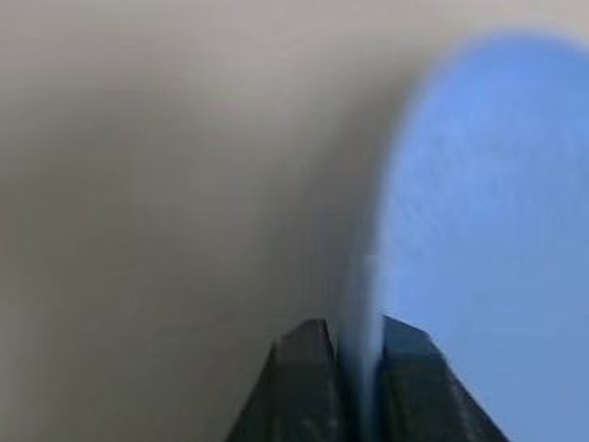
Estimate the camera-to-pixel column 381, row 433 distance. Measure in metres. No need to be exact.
0.07 meters
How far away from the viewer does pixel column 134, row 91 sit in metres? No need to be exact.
0.13 meters
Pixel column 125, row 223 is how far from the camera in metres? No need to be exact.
0.11 meters
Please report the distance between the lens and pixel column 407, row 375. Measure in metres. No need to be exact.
0.07 meters
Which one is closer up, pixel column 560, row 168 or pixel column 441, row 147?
Pixel column 441, row 147
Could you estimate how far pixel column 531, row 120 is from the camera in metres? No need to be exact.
0.16 meters
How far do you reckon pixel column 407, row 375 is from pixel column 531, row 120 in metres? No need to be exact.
0.11 meters
